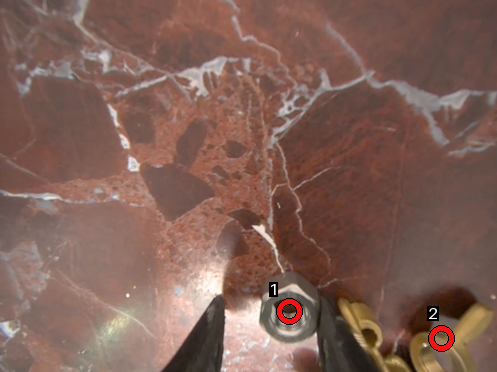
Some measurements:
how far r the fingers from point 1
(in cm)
1.1 cm
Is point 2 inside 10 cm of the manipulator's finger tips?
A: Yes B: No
A: Yes
